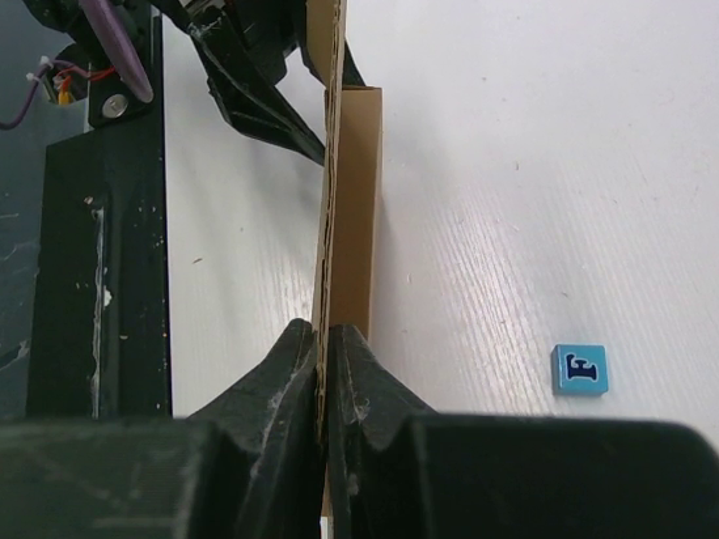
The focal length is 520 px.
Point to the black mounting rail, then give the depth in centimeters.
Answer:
(100,249), 45.6 centimeters

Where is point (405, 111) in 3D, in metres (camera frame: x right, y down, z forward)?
(0.039, -0.135, 0.442)

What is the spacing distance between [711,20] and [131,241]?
511 millimetres

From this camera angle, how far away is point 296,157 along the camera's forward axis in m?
0.450

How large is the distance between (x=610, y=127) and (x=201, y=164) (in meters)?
0.346

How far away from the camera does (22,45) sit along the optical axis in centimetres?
59.4

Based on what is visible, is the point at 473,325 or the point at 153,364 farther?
the point at 153,364

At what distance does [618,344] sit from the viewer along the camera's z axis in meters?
0.343

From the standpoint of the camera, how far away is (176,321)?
41.7 cm

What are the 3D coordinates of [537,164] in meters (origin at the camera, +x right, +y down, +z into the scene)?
(0.136, -0.081, 0.401)

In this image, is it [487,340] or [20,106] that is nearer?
[487,340]

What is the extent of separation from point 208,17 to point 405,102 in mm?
209

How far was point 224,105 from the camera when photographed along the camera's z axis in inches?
13.35

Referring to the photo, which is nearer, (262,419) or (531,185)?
(262,419)

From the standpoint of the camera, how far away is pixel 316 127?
458 millimetres

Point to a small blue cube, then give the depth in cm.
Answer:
(580, 368), 32.6 cm

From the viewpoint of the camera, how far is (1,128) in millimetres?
541

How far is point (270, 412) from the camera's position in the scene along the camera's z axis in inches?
3.15

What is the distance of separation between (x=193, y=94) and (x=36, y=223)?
0.200 meters
